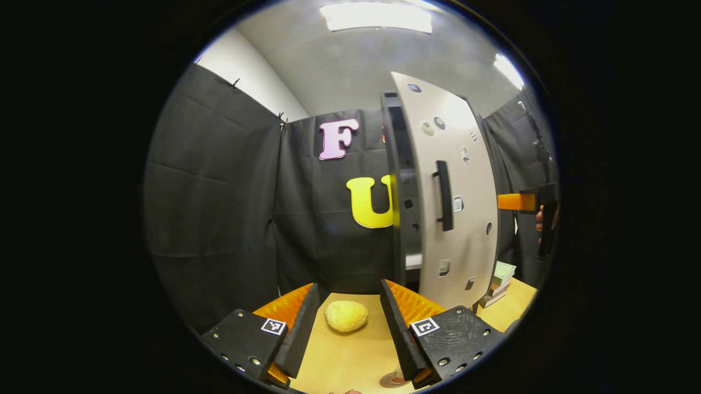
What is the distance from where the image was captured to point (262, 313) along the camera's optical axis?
0.087m

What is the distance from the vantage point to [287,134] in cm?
119.0

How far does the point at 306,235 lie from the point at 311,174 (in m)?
0.429

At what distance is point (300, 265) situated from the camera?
0.995 meters

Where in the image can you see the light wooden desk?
(339, 361)

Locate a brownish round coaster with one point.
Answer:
[390,381]

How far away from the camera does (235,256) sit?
0.743m

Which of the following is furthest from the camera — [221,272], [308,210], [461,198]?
[308,210]

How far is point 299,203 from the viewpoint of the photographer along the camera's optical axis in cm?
105.6

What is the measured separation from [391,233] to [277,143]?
1096mm

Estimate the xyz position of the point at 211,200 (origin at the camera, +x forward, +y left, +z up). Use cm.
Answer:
(66.8, 67.4, -0.7)

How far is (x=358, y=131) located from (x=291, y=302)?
1112mm

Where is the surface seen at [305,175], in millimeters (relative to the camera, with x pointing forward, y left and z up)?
(1083, 271, 174)

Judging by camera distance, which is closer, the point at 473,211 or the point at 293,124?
the point at 473,211

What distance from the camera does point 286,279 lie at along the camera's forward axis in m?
1.005

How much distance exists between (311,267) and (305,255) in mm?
93

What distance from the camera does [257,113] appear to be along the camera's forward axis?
1.001 m

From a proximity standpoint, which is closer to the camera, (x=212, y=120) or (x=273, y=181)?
(x=212, y=120)

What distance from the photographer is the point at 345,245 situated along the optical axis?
0.945 metres
